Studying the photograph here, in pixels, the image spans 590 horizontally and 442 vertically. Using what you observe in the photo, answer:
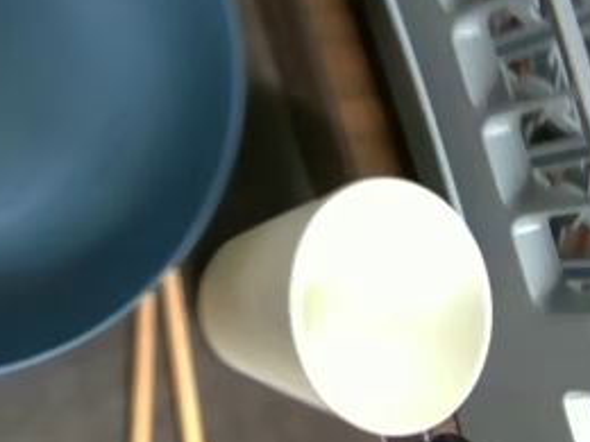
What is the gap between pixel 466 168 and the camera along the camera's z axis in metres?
0.308

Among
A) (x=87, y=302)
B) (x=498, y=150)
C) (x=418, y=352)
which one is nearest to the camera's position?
(x=87, y=302)

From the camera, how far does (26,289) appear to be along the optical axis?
0.230 metres

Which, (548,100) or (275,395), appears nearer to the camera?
(548,100)

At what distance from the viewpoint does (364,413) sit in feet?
0.730

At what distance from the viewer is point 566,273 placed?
297 millimetres

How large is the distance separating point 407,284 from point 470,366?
0.111 feet

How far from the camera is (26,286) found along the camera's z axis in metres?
0.231

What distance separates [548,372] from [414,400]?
3.66 inches

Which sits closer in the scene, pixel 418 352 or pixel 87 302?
pixel 87 302

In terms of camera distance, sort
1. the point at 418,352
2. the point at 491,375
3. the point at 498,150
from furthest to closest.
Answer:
the point at 491,375, the point at 498,150, the point at 418,352

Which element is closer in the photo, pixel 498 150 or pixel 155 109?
pixel 155 109

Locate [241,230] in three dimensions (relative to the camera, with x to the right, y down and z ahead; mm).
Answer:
(-23, 4, 300)

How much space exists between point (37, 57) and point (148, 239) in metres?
0.085

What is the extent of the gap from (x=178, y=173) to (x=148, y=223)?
0.065 ft

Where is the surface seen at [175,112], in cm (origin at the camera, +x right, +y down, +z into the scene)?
(-4.2, -3.8, 25.4)

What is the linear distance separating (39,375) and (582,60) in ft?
0.698

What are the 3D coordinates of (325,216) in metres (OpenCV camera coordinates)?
(0.008, -0.001, 0.219)

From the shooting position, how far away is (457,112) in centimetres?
30.3

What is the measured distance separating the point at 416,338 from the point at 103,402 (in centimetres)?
11.2

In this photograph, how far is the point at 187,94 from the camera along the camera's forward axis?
0.253 metres

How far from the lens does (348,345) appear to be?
27.2cm

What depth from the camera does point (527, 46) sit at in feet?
0.909
